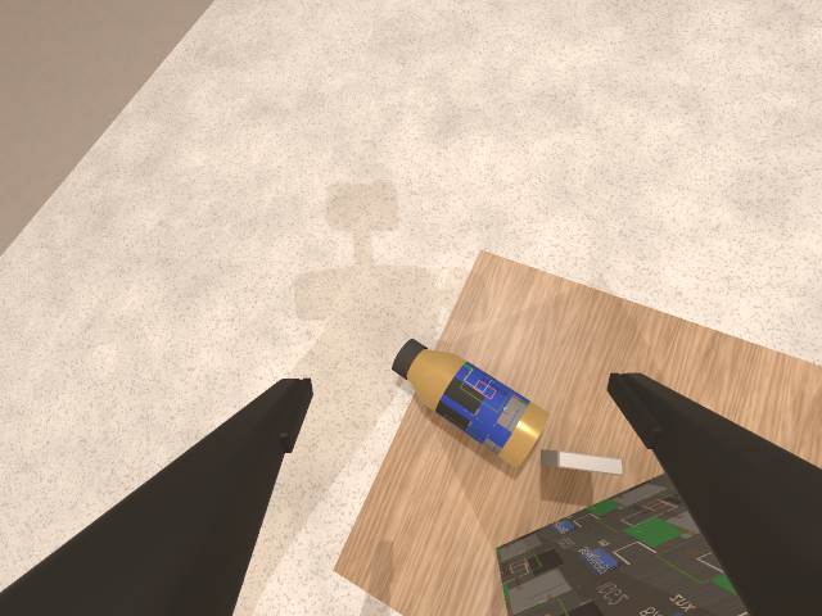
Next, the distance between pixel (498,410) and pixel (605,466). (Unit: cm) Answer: 7.1
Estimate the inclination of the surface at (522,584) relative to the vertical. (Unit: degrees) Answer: 0
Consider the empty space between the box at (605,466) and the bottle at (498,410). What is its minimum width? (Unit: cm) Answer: 1.0
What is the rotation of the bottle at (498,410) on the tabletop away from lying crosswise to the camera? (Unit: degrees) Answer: 35
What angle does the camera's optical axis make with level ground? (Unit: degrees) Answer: 69
